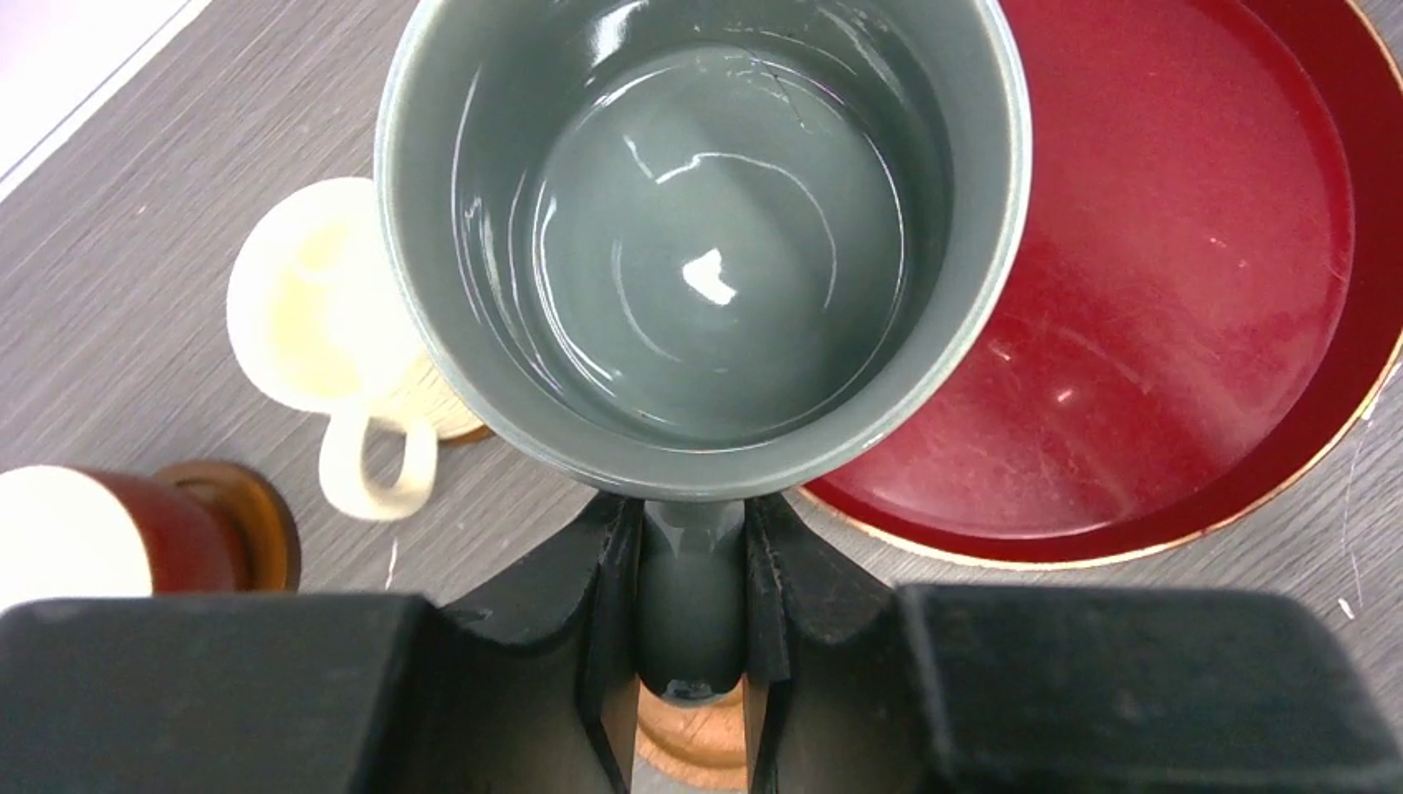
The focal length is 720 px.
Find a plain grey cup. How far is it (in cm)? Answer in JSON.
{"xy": [703, 182], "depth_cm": 12.7}
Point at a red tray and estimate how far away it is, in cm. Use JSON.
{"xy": [1177, 364], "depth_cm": 30.3}
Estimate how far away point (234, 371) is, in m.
0.384
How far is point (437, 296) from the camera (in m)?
0.104
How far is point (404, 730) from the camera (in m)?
0.038
